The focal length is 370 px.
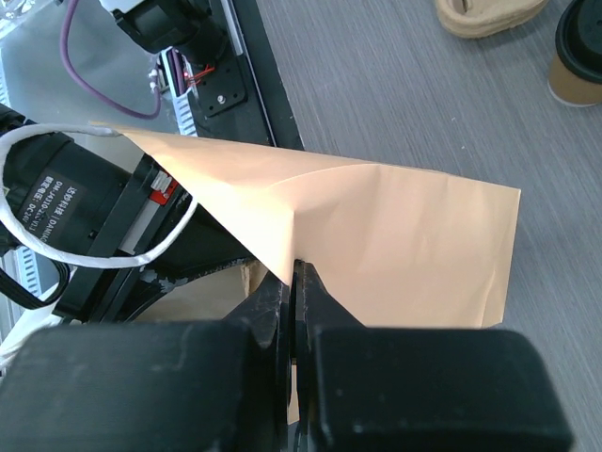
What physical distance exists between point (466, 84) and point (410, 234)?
0.977ft

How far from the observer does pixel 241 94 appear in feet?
1.636

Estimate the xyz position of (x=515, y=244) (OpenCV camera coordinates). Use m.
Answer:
(0.222, 0.019, 0.381)

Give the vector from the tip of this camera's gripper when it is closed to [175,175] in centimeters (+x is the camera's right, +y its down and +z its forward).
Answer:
(-4.9, -3.8, 0.0)

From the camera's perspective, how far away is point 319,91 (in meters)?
0.470

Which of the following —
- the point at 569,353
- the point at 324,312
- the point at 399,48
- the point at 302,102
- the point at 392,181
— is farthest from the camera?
the point at 302,102

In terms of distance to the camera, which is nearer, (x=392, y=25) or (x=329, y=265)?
(x=329, y=265)

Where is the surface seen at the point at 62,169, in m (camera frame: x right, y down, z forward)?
(-0.108, -0.025, 0.164)

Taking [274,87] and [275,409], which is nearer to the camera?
[275,409]

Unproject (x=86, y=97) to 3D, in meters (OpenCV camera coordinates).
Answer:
(-0.363, -0.215, 0.612)

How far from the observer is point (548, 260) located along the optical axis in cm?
37.0

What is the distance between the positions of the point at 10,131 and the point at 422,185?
194 millimetres

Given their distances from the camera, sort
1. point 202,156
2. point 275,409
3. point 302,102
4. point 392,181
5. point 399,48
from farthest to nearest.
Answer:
point 302,102 → point 399,48 → point 392,181 → point 202,156 → point 275,409

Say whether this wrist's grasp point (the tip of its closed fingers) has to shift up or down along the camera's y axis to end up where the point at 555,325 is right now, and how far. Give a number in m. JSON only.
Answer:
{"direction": "down", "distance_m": 0.082}

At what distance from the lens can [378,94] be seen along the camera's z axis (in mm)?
443

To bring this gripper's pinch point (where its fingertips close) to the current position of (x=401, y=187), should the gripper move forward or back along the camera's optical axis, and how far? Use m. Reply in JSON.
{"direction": "forward", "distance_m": 0.038}

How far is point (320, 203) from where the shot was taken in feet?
0.503

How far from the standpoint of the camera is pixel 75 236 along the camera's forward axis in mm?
169

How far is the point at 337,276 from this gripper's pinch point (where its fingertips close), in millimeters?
30

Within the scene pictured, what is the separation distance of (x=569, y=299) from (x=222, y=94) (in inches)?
18.82

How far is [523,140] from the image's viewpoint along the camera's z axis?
0.386m

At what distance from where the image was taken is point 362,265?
17.9 centimetres

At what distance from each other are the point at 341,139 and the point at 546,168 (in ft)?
0.729

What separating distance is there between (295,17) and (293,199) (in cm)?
43.7

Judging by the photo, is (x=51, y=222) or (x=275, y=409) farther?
(x=51, y=222)

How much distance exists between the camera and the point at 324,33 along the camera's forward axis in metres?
0.474

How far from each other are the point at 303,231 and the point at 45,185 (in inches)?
4.54
